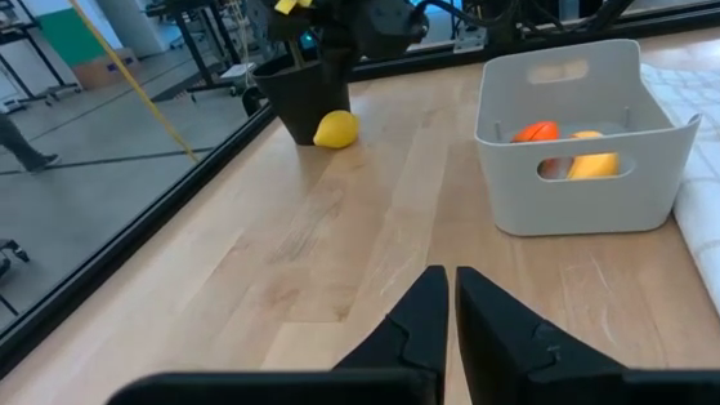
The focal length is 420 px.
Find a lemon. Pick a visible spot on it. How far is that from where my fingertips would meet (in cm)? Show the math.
Where the fingertips would meet: at (454, 288), depth: about 11.0 cm
Lemon: at (336, 134), depth: about 50.0 cm
Ahead = object depth - fingertip depth = 50.0 - 11.0 = 39.0 cm
Right of the fingertips: about -10.4 cm
Down from the fingertips: about -11.6 cm
Total distance = sqrt(ahead^2 + right^2 + down^2) = sqrt(39.0^2 + (-10.4)^2 + (-11.6)^2) = 42.0 cm
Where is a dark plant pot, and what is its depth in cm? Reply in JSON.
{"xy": [307, 93], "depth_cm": 50.1}
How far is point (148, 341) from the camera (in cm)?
30.6
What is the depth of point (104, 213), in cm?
253.1
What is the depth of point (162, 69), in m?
4.933
